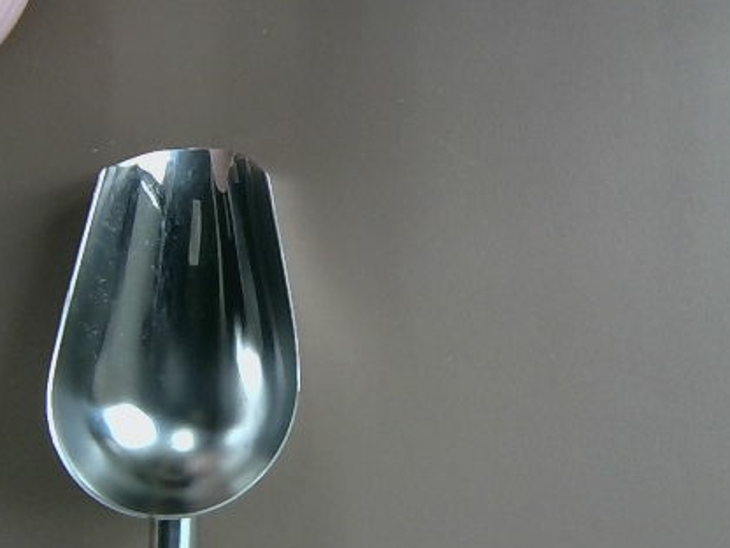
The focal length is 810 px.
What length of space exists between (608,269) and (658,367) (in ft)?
0.154

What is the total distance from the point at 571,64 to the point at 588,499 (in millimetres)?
185

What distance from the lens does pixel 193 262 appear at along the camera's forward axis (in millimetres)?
340

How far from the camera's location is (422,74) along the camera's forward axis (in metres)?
0.343

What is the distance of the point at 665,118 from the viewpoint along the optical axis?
13.28 inches

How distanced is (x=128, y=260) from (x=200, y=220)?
33mm

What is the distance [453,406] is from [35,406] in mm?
181

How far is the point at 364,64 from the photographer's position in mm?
345

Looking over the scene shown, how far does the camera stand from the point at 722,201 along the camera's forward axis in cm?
33.7

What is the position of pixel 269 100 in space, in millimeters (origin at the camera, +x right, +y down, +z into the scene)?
(-41, -74, 348)

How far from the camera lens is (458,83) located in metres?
0.343

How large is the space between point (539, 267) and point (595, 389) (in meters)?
0.057

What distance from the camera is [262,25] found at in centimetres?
34.7

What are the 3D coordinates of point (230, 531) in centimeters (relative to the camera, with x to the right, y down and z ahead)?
(-5.8, 11.1, 35.6)

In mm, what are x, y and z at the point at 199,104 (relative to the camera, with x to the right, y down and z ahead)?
(-71, -73, 350)

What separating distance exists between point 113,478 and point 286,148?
15.0cm

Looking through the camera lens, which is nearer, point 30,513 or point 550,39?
point 550,39

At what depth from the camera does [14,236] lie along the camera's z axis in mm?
358

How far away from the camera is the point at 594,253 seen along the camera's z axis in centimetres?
34.2

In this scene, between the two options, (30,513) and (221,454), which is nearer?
(221,454)
